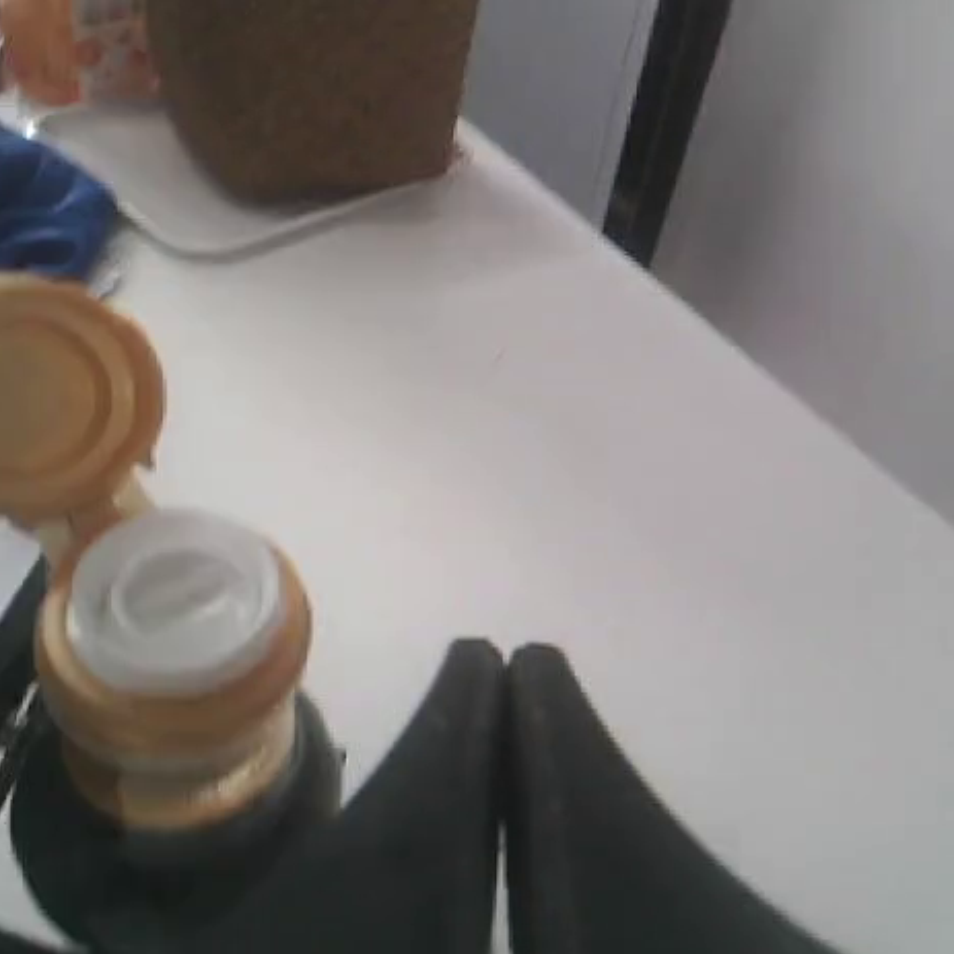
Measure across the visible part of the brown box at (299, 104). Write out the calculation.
Actual span ≈ 18.9 cm
Edges: (163, 104), (460, 104)
Span in the image = 460 - 163 = 297 px
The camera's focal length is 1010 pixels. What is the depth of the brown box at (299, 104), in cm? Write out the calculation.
Depth = focal length * actual span / span in the image = 1010 * 18.9 / 297 = 64.3 cm
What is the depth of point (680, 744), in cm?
41.3
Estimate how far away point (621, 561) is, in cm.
47.9
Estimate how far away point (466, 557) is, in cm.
46.4
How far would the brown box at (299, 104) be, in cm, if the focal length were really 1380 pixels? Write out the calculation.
Depth = focal length * actual span / span in the image = 1380 * 18.9 / 297 = 87.8 cm
